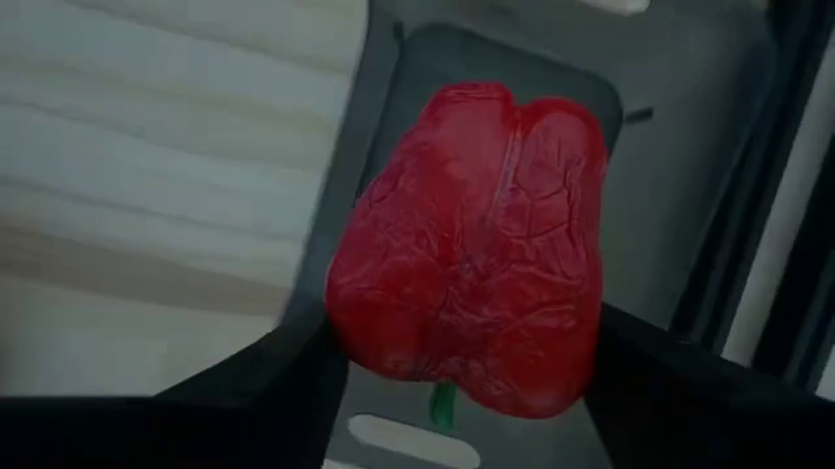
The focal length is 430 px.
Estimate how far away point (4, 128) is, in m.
0.216
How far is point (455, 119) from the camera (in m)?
0.085
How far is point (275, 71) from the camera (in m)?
0.210
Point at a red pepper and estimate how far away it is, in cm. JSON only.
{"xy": [462, 300], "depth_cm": 8.2}
